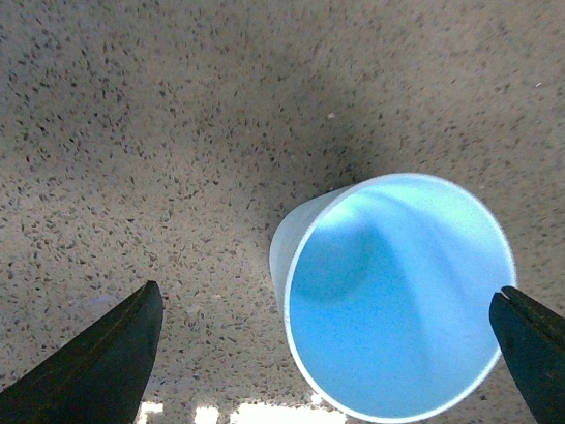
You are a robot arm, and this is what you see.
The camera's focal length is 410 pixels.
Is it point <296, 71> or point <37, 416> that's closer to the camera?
point <37, 416>
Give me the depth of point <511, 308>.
9.3 centimeters
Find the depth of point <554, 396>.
8.1 centimeters
